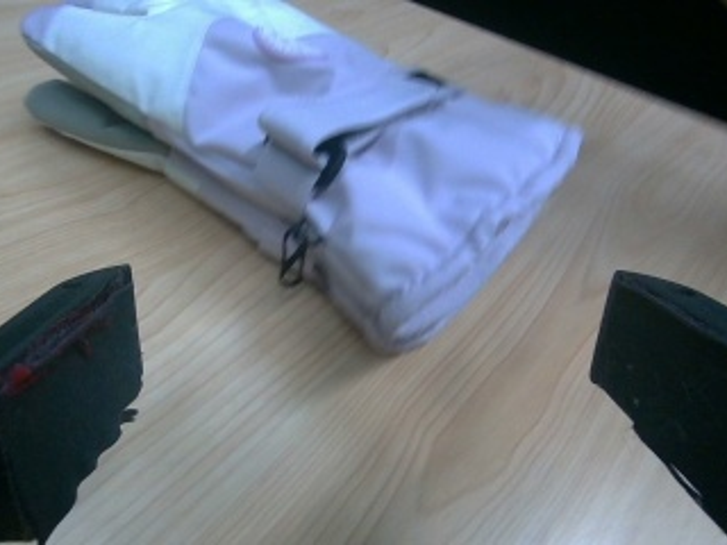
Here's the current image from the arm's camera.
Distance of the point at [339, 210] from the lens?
~6.7 inches
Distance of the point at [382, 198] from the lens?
~6.7 inches
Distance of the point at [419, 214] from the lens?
~6.7 inches
